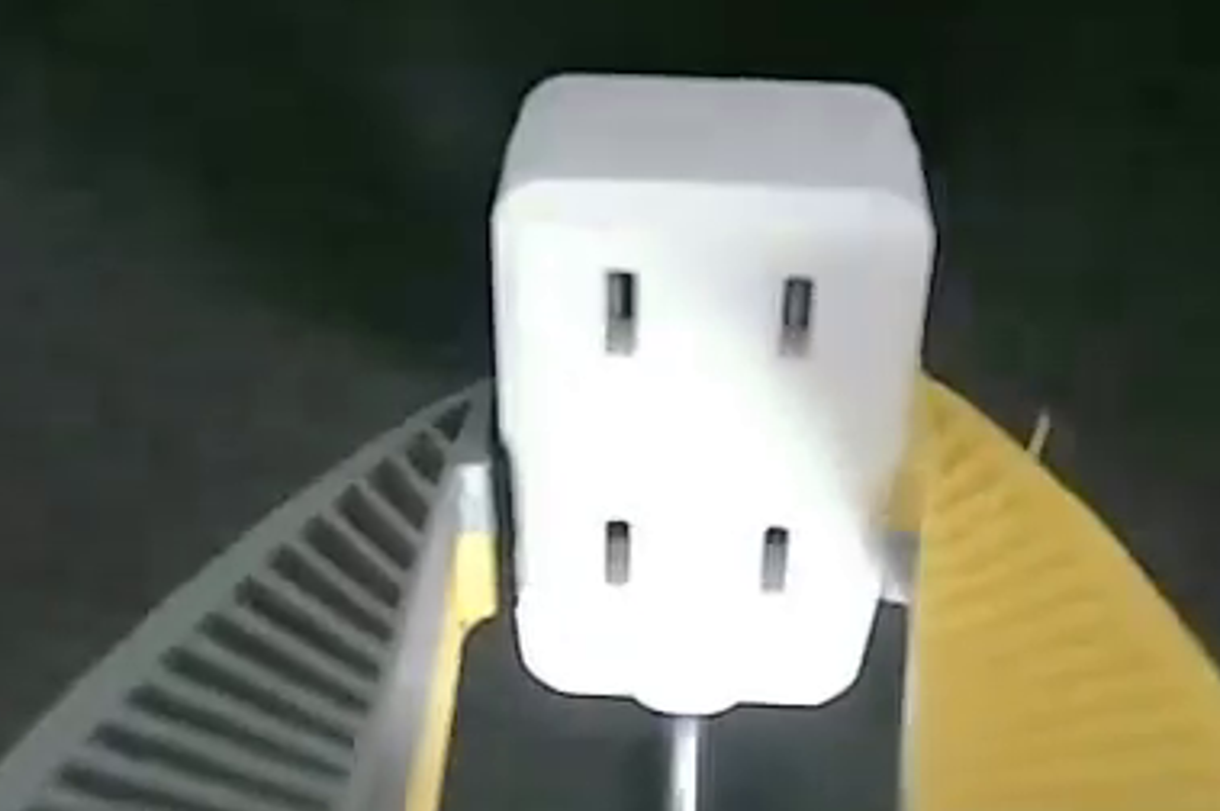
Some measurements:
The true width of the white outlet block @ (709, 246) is 3.1 cm.
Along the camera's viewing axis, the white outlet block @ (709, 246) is 10.3 cm out.
